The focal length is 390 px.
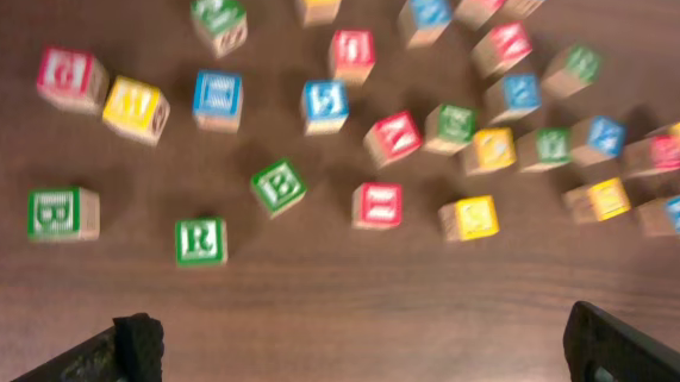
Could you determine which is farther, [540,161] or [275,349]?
[540,161]

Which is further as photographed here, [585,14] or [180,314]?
[585,14]

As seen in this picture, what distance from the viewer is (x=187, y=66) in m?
0.316

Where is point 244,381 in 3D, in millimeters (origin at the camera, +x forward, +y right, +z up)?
(281, -69, -139)

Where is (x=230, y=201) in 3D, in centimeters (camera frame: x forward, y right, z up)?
(30.3, -8.4, -0.8)

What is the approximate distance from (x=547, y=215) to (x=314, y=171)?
216mm

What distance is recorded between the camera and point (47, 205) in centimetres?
25.3

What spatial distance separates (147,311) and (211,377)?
0.067 m

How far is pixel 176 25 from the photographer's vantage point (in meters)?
0.321

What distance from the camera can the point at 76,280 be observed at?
0.275 metres

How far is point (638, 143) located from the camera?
1.187 ft

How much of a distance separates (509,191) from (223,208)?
248mm

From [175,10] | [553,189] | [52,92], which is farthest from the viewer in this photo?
[553,189]

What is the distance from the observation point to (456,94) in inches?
13.92

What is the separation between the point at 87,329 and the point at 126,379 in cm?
24.4

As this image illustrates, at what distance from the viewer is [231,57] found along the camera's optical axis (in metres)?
0.324

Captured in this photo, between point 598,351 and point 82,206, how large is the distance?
28.8 centimetres

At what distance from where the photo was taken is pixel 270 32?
333 mm

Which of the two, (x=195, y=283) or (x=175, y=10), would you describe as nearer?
(x=195, y=283)

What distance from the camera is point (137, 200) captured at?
0.291 metres

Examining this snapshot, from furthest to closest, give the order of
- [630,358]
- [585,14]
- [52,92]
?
[585,14] > [52,92] > [630,358]

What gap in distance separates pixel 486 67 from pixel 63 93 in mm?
342

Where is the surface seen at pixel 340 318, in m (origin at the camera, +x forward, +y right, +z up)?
(0.301, 0.000, -0.100)
